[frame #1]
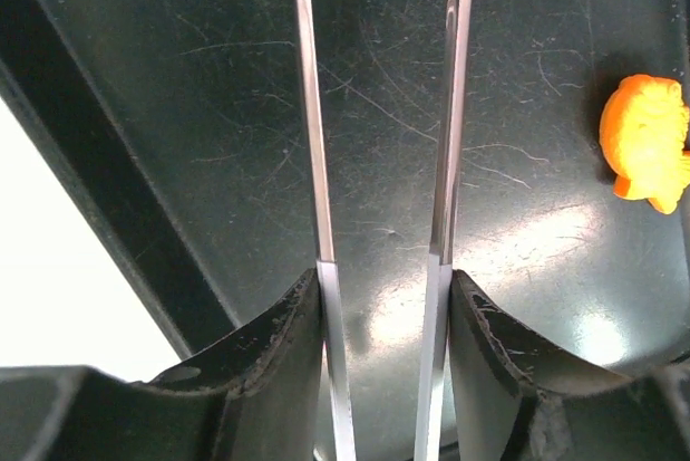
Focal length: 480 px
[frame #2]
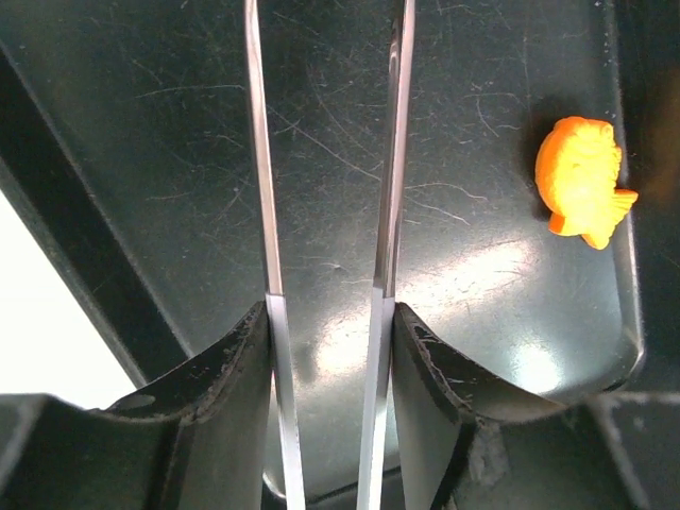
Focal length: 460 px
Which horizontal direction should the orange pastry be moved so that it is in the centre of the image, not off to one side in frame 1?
left
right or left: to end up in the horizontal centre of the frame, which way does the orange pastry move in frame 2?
left
